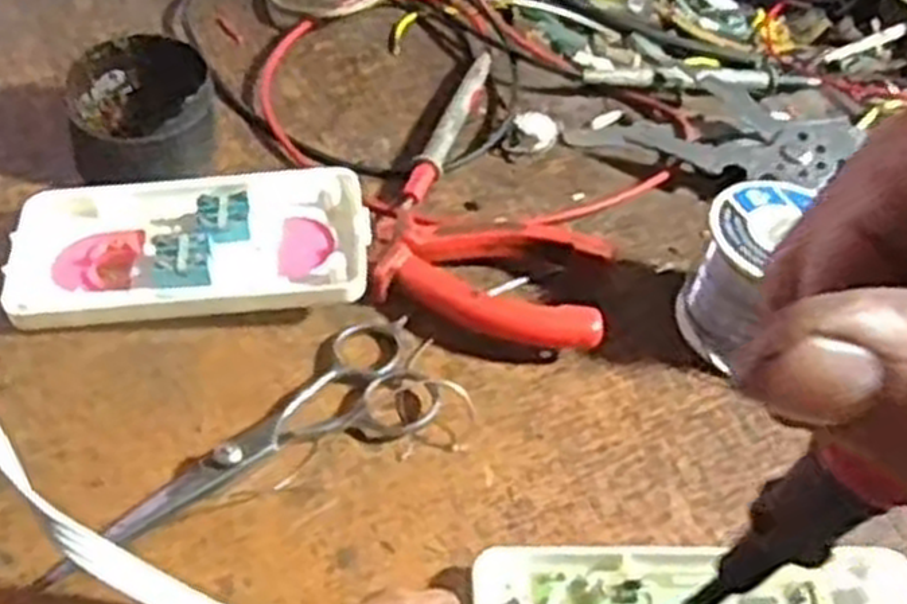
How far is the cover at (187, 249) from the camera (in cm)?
38.6
